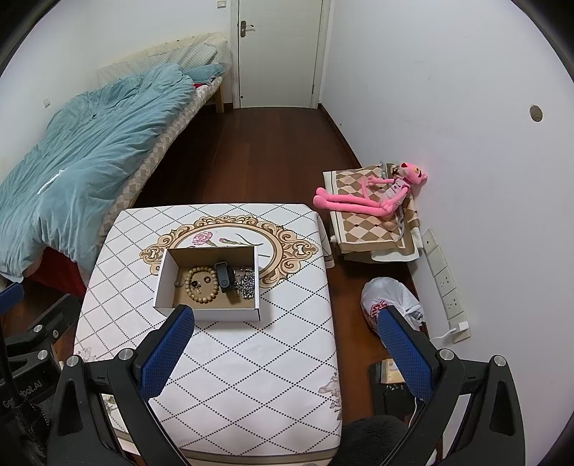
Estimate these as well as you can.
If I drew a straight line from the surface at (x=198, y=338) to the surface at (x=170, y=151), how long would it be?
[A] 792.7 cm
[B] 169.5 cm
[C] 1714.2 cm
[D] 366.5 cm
[B] 169.5 cm
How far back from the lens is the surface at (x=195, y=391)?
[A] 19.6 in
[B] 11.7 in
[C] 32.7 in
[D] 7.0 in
[B] 11.7 in
